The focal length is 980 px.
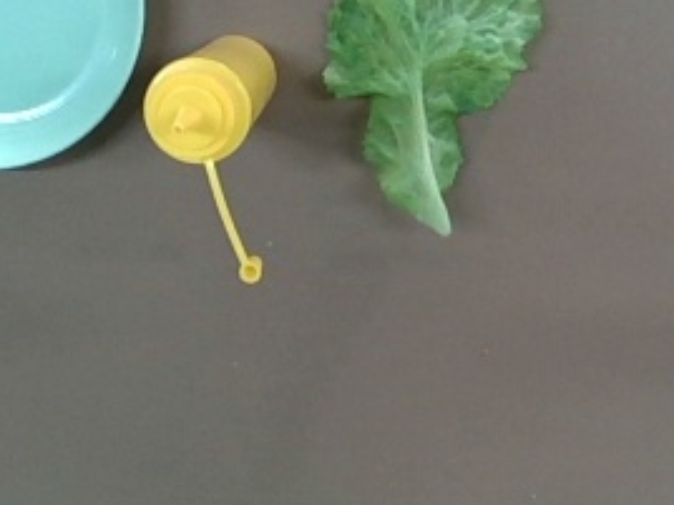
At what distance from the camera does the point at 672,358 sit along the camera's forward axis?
0.601 metres

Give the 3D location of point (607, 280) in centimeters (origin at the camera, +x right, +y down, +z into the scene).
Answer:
(16.5, 1.7, 58.9)

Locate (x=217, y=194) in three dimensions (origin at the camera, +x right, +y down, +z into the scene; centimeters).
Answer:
(-5.4, -2.7, 44.8)

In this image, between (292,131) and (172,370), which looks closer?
(292,131)

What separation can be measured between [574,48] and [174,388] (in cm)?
32.4

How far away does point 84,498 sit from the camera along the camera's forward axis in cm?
66.0

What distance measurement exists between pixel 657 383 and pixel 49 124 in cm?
40.1

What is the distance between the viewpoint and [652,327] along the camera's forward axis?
59.6cm

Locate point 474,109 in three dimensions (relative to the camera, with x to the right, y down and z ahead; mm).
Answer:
(80, -84, 560)

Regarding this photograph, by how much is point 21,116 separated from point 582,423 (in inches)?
15.40

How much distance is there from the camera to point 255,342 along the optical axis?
618 mm

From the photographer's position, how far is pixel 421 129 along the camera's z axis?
1.772ft

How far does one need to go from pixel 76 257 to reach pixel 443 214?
230 mm

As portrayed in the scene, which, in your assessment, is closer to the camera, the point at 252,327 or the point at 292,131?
the point at 292,131

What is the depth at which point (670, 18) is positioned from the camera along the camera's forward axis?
21.17 inches

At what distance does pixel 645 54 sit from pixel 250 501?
0.377 meters

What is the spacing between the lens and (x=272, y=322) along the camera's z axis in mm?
613

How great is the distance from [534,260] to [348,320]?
12.0 centimetres

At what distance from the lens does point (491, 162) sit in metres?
0.573

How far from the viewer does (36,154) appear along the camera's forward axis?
56.4cm
